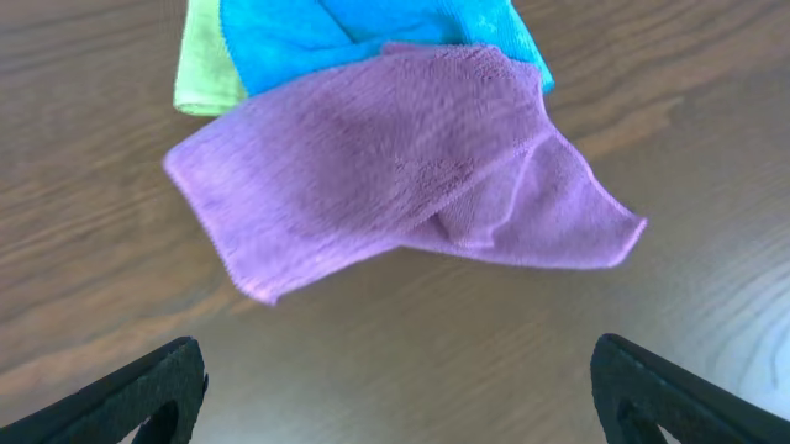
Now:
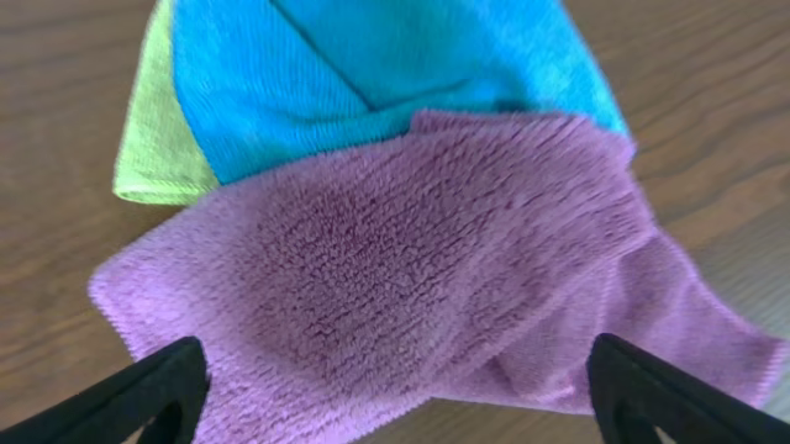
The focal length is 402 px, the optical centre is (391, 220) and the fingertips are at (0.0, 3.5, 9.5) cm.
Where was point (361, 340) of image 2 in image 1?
[345, 191]
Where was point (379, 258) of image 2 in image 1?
[357, 135]
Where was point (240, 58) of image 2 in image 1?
[266, 4]
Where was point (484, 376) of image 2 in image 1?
[430, 230]
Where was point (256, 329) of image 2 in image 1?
[277, 187]
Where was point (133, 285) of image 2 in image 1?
[194, 161]
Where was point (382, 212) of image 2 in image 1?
[359, 106]
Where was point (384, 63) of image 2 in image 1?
[363, 10]
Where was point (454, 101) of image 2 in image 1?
[412, 37]
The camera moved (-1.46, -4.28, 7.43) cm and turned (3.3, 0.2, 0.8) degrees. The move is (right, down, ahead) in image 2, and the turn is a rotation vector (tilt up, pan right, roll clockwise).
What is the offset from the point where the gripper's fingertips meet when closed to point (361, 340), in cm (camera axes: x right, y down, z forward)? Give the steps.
Same point in image 1: (345, 191)
Lens distortion: small
Corrected for the turn = (345, 191) rotated by (-3.3, -0.2, -0.8) degrees = (343, 215)
Parallax in y = 215 − 340 = -125 px
Pixels from centre = 215 − 220 = -5 px
Depth = (focal length × move down − pixels from centre × move ahead) ÷ parallax = (402 × (-4.28) − (-5) × 7.43) ÷ (-125) = (-1720.56 − (-37.15)) ÷ (-125) = -1683.41 ÷ (-125) = 13.5 cm
Right of the camera = (x − centre x) × depth ÷ focal length = (361 − 391) × 13.5 ÷ 402 = -1.0 cm
Down from the camera = (y − centre y) × depth ÷ focal length = (340 − 220) × 13.5 ÷ 402 = 4.0 cm
Offset = (right, down, depth) − fingertips = (-1.0, 4.0, 13.5) − (0.0, 3.5, 9.5) = (-1.0, 0.5, 4.0) cm
Between the fingers? no
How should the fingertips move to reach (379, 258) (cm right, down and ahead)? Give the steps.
Same point in image 1: (357, 135)
Lens distortion: small
Corrected for the turn = (357, 135) rotated by (-3.3, -0.2, -0.8) degrees = (355, 159)
Parallax in y = 159 − 258 = -99 px
Pixels from centre = 159 − 220 = -61 px
Depth = (focal length × move down − pixels from centre × move ahead) ÷ parallax = (402 × (-4.28) − (-61) × 7.43) ÷ (-99) = (-1720.56 − (-453.23)) ÷ (-99) = -1267.33 ÷ (-99) = 12.8 cm
Right of the camera = (x − centre x) × depth ÷ focal length = (379 − 391) × 12.8 ÷ 402 = -0.4 cm
Down from the camera = (y − centre y) × depth ÷ focal length = (258 − 220) × 12.8 ÷ 402 = 1.2 cm
Offset = (right, down, depth) − fingertips = (-0.4, 1.2, 12.8) − (0.0, 3.5, 9.5) = (-0.4, -2.3, 3.3) cm
Between the fingers? no
